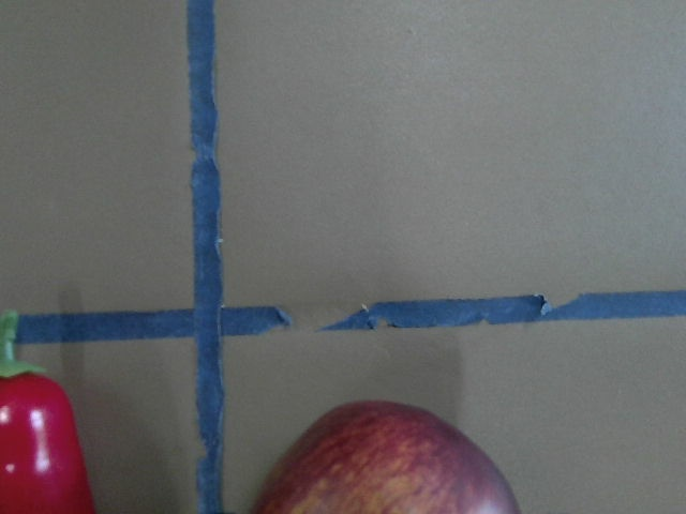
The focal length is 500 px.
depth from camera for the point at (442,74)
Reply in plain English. About 19.0 centimetres.
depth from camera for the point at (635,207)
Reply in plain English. About 19.3 centimetres.
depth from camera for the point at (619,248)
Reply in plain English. About 19.2 centimetres.
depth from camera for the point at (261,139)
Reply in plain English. About 18.2 centimetres.
